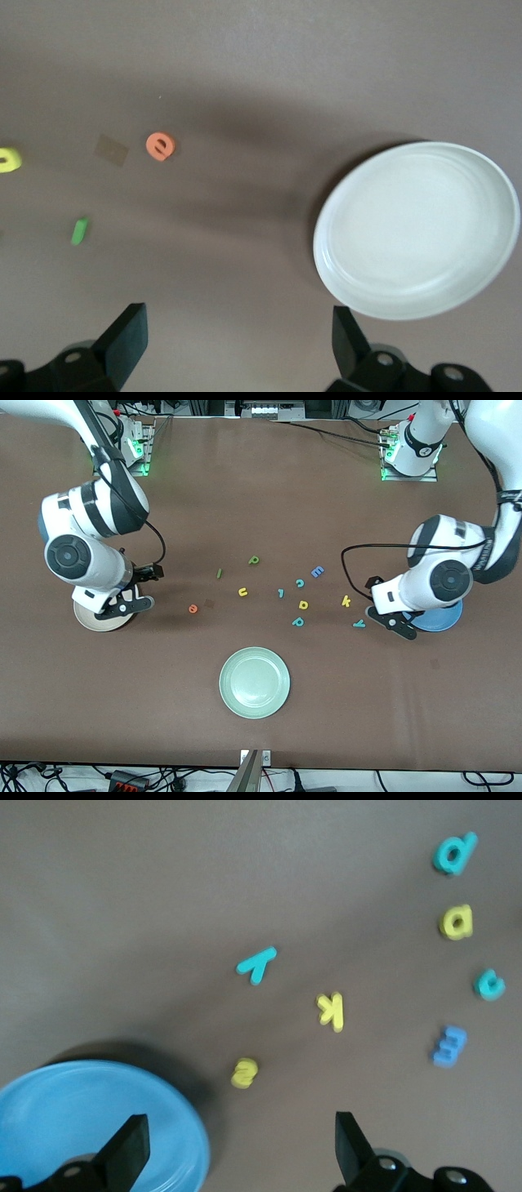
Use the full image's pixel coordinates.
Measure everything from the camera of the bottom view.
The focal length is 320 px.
the blue plate located at column 97, row 1118 lateral side - left
the blue plate located at column 97, row 1118 z distance from camera - 11.6 inches
